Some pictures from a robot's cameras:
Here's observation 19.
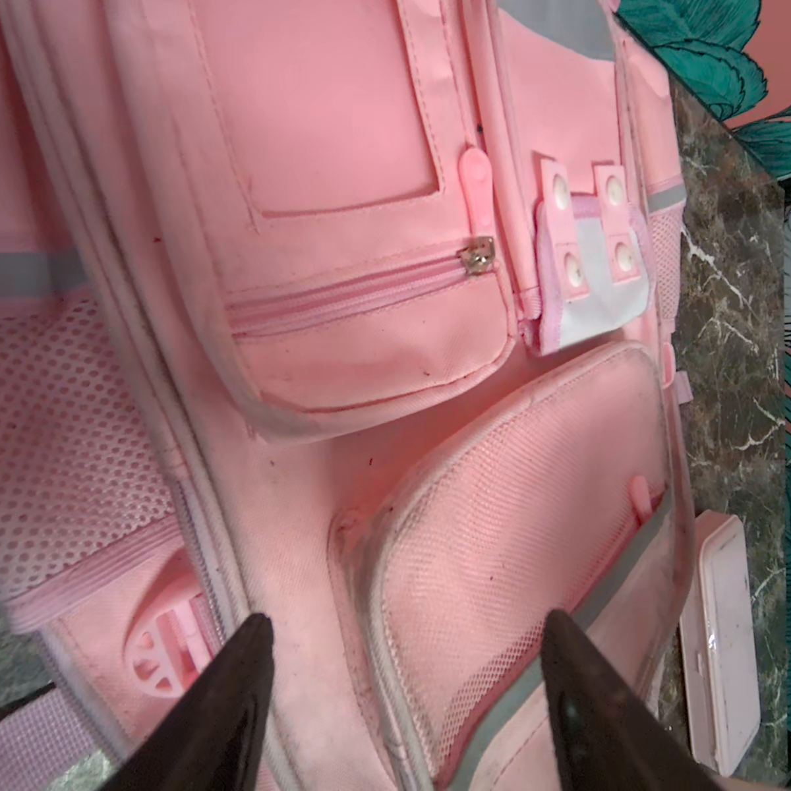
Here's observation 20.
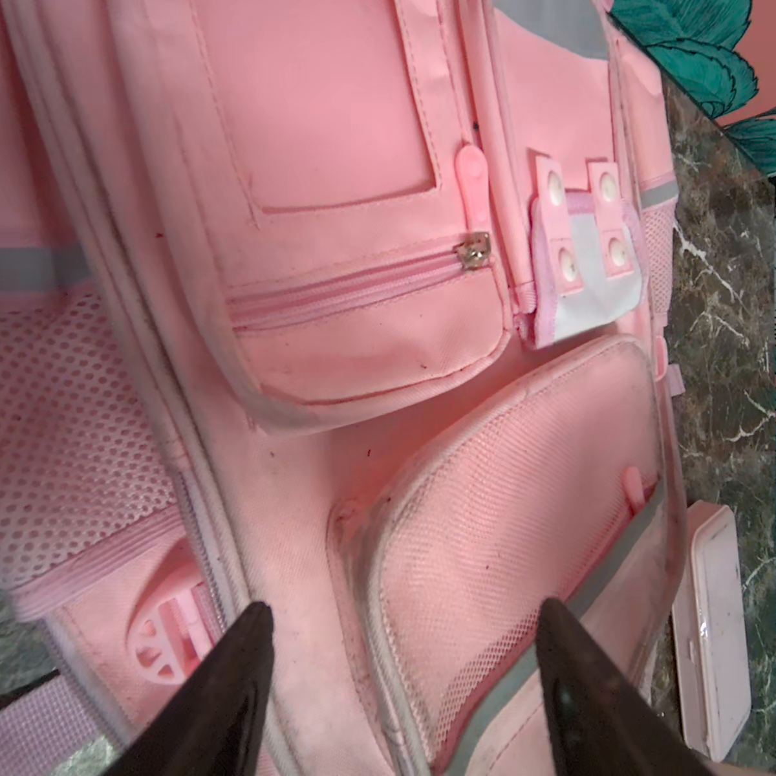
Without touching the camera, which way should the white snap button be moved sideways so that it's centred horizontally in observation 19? left
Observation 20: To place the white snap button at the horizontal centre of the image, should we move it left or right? left
